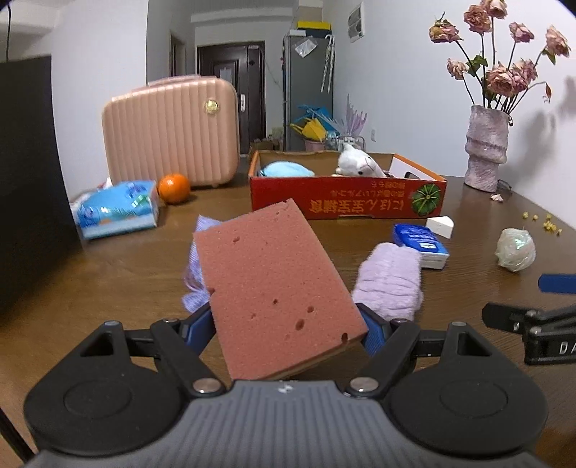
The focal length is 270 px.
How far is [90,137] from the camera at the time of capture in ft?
7.120

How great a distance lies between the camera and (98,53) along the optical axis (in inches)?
68.61

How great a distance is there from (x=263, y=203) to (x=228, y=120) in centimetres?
22.7

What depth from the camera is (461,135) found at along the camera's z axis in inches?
35.98

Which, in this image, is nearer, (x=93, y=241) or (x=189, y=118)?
(x=93, y=241)

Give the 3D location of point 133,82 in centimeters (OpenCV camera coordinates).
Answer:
(-152.5, -157.4, 200.8)

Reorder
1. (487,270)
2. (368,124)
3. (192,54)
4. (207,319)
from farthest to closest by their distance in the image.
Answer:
(192,54) → (368,124) → (487,270) → (207,319)

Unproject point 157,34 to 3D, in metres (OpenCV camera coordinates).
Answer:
(-1.418, -2.256, 2.039)

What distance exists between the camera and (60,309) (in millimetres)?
217

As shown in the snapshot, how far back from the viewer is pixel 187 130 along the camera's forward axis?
19.05 inches

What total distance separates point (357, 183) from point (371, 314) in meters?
0.291

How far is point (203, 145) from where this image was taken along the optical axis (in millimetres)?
505

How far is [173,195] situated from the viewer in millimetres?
467

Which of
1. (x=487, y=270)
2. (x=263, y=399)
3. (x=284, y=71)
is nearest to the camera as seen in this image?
(x=263, y=399)

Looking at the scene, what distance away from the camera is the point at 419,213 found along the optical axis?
0.413 metres

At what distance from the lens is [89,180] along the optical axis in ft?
7.844

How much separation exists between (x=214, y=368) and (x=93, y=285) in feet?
0.650

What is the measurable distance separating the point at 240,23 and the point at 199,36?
0.731 metres

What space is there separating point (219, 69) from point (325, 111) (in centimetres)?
266.2

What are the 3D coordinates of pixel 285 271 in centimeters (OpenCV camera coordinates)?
(-0.1, 1.5, 13.7)

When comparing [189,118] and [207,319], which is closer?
[207,319]

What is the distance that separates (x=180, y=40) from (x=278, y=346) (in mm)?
4280

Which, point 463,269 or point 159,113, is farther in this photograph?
point 159,113
